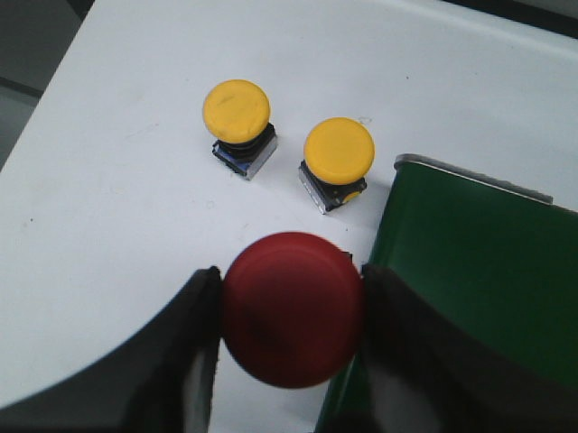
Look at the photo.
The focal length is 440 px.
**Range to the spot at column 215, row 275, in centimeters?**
12.1 cm

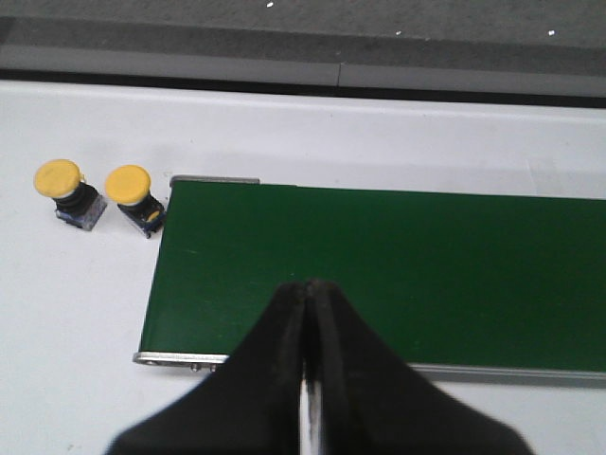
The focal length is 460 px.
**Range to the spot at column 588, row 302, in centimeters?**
36.6 cm

